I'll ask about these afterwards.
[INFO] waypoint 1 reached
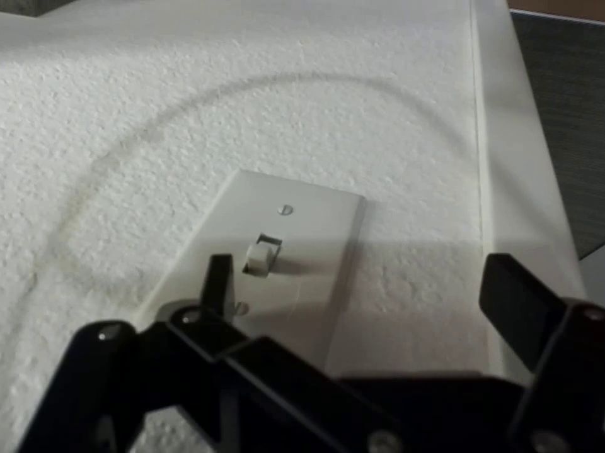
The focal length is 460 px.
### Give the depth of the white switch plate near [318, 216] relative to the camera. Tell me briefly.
Around 21.3 centimeters.

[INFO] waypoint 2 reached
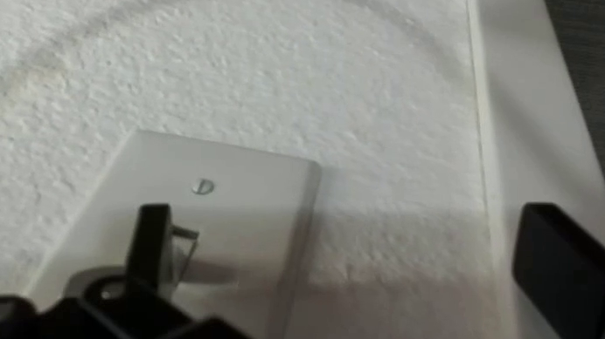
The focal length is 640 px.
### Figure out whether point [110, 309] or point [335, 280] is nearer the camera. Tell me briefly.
Point [110, 309], it seems.

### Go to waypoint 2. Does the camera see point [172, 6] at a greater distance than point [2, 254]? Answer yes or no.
yes

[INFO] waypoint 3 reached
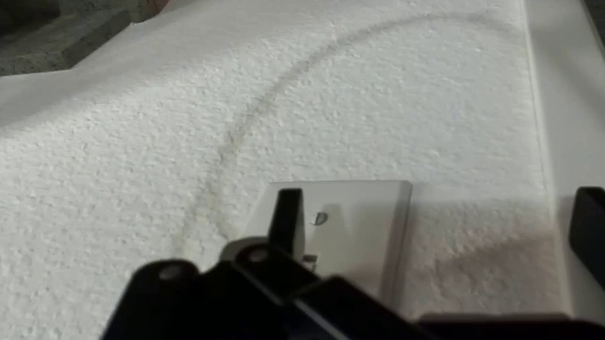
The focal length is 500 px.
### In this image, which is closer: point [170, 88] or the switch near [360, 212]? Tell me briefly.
The switch near [360, 212] is closest.

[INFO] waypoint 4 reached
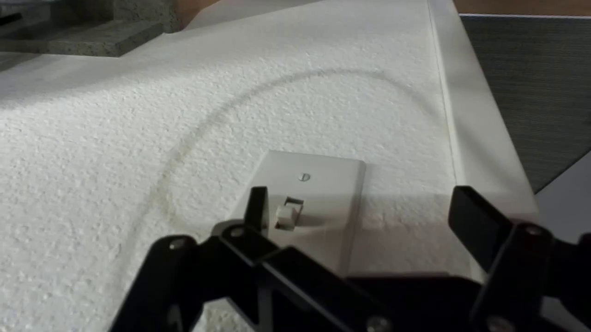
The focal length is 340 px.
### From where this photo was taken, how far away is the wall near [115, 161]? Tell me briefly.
Around 24.0 centimeters.

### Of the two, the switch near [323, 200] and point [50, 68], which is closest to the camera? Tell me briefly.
It's the switch near [323, 200].

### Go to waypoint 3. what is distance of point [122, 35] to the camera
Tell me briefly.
50.8 centimeters, roughly.

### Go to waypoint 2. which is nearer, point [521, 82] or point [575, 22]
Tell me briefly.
Point [521, 82], by the look of it.

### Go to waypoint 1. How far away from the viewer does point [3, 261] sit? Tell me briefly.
Roughly 18.0 centimeters.

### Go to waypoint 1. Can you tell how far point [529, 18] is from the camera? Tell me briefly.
118.0 centimeters from the camera.

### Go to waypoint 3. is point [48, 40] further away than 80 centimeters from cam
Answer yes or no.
no

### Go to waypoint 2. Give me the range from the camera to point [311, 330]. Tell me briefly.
It's 16.9 centimeters away.

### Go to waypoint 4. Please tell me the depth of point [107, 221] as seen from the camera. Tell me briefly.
About 19.2 centimeters from the camera.

